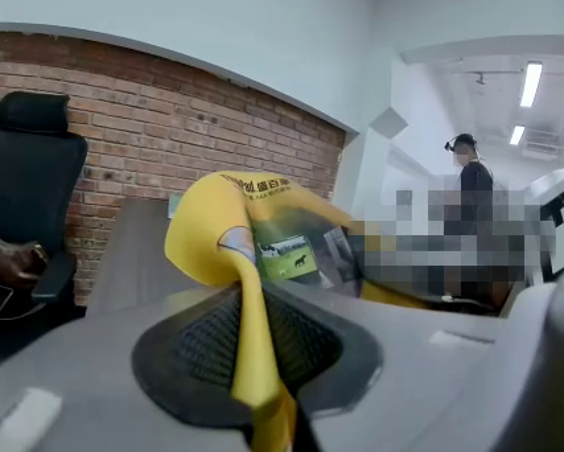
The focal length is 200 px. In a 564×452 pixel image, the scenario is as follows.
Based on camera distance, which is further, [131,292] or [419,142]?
[419,142]

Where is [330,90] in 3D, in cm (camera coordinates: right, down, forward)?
(34.4, -85.7, 110.0)

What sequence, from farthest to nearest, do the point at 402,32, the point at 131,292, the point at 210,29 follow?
the point at 402,32, the point at 210,29, the point at 131,292

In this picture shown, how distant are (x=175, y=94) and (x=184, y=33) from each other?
28.1 cm

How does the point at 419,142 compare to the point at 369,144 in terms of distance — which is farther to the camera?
the point at 419,142

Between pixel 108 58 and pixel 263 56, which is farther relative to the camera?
pixel 263 56

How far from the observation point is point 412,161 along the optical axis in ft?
7.871

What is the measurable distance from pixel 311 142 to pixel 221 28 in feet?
2.959

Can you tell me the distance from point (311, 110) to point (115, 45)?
1.111m

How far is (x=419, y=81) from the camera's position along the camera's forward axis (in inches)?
80.42

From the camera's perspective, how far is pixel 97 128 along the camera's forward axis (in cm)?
56.2

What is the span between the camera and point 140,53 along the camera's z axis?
0.531 meters

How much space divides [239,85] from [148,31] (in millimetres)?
527

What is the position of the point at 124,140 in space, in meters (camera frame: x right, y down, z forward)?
(-0.686, -0.350, 0.655)

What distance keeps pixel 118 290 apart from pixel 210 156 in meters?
0.799

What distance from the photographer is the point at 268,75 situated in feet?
2.689

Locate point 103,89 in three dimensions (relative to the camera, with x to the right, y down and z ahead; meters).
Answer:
(-0.747, -0.548, 0.509)

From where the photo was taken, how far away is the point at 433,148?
285.7 cm

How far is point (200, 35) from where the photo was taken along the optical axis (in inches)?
21.89

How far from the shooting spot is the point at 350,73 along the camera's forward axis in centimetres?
117.0

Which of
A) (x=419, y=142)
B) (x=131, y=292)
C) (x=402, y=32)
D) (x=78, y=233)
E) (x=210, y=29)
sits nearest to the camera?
(x=131, y=292)

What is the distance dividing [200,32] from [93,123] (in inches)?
24.40

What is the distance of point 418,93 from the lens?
2071mm
